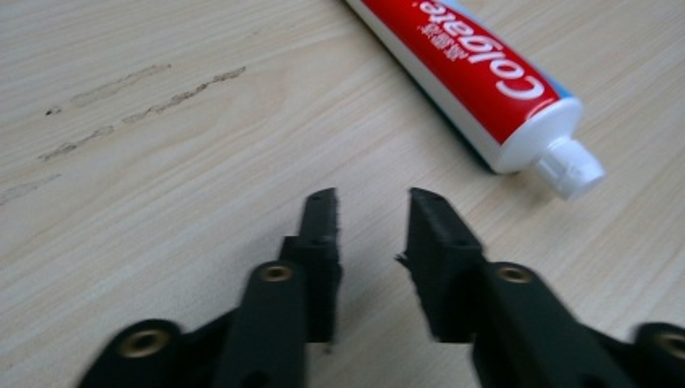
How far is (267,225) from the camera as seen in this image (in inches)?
5.28

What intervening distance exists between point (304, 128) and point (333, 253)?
95 millimetres

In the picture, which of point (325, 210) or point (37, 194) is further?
point (37, 194)

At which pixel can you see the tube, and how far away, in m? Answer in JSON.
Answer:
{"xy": [469, 65], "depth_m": 0.137}

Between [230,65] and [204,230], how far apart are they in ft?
0.29

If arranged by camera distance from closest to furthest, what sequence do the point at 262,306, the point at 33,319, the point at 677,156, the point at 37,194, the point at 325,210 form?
the point at 262,306 < the point at 325,210 < the point at 33,319 < the point at 37,194 < the point at 677,156

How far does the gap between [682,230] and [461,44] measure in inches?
4.64

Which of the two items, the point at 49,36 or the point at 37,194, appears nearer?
the point at 37,194

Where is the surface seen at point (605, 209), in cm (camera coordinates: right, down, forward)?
(11.0, 0.6, 14.5)

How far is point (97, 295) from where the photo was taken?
0.390ft

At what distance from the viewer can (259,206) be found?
0.14 meters

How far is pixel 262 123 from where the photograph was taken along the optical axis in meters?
0.16

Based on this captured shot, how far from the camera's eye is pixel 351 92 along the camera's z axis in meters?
0.17

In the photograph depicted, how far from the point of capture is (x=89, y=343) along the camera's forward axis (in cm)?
11.1

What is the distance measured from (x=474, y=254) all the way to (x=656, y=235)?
120mm

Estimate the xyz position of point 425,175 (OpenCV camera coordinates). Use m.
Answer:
(0.035, -0.008, 0.149)

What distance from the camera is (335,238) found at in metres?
0.08

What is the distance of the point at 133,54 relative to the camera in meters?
0.18
